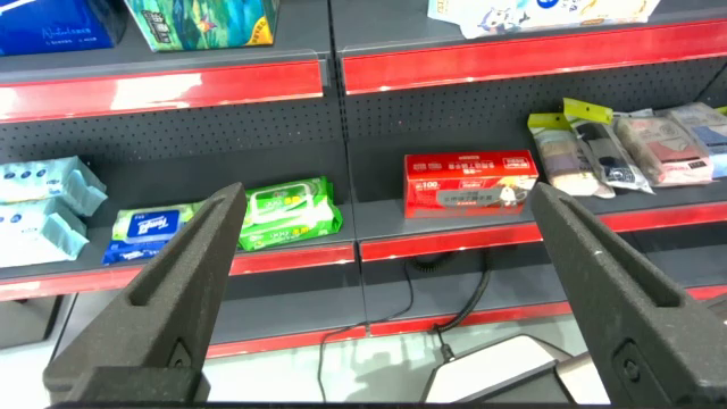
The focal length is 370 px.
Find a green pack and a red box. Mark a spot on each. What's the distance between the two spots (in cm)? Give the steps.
Green pack: at (289, 210), depth ≈ 60.7 cm
Red box: at (470, 181), depth ≈ 59.3 cm
Gap across the image ≈ 29.9 cm
Depth gap = 60.7 - 59.3 = 1.4 cm
Straight-line distance = sqrt(gap across the image^2 + depth gap^2) = sqrt(29.9^2 + 1.4^2) = 29.9 cm
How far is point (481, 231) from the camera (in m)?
0.64
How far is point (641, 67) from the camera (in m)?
0.73
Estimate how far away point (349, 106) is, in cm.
73.6
